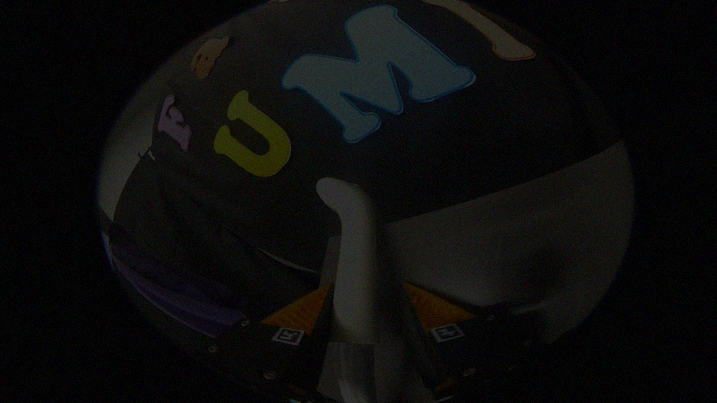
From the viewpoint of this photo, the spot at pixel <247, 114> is 0.381 metres away.
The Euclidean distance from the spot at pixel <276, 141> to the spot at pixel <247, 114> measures 0.143 metres.
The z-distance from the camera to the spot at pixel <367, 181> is 0.524 metres.
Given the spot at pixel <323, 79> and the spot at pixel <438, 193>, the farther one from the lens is the spot at pixel <438, 193>.
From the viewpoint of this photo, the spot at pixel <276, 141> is 0.458 metres away.
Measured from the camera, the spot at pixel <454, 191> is 0.478 metres away.
